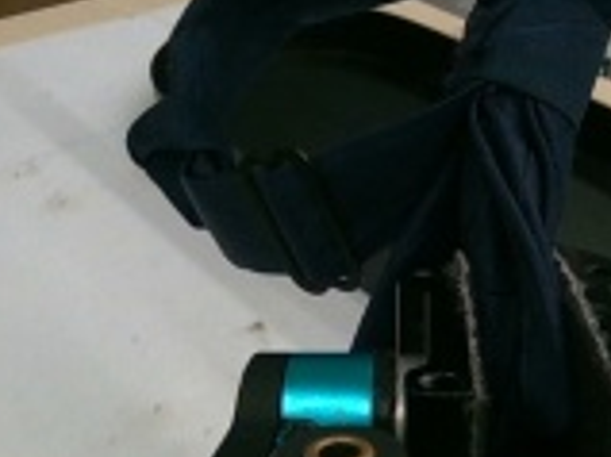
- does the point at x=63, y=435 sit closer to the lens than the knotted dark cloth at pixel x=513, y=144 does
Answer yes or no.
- no
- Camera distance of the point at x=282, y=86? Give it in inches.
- 18.7in
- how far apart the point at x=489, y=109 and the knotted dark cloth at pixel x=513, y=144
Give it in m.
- 0.005m
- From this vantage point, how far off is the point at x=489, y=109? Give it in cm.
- 9.5cm
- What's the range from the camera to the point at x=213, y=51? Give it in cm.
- 15.9cm
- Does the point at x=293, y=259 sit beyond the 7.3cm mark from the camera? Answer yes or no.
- yes
